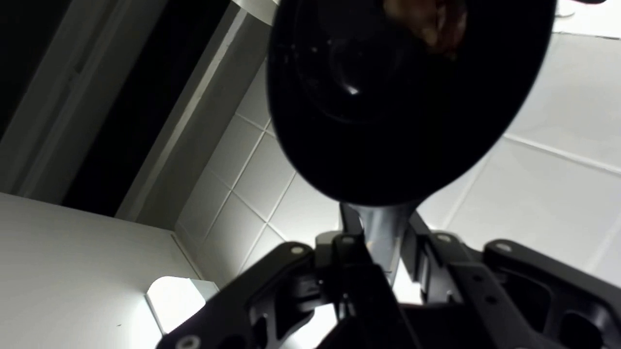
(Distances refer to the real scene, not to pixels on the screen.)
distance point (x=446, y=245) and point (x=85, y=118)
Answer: Roughly 1334 mm.
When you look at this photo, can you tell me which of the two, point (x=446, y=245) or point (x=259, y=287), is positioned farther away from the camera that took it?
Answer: Point (x=446, y=245).
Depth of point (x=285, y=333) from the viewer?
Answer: Roughly 112 mm.
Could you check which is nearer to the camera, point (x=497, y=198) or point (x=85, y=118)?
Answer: Point (x=497, y=198).
